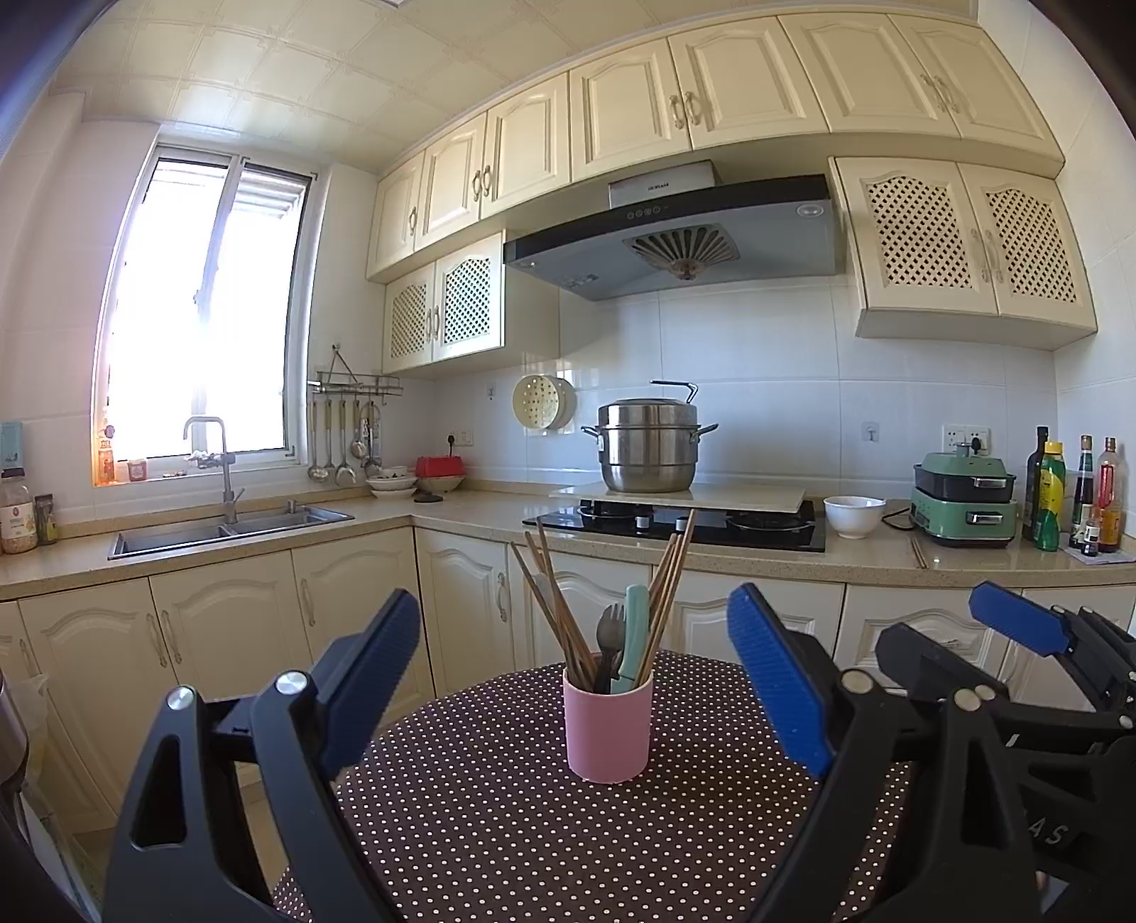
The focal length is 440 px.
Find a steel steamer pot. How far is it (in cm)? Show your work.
Pixel: (647, 447)
Opposite edges: (601, 469), (698, 422)
Apparent size = √((698 - 601)² + (469 - 422)²) = 108 px
True size ≈ 28.9 cm
Depth = focal length · true size / apparent size = 440 · 28.9 / 108 = 117.7 cm
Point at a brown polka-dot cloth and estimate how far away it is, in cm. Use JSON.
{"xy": [496, 818], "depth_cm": 28.6}
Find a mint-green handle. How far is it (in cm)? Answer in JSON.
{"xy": [634, 632], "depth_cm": 38.4}
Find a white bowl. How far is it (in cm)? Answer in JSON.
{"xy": [854, 514], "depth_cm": 79.7}
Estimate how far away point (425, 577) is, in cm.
133.1
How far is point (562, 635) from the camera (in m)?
0.380
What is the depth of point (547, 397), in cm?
165.1
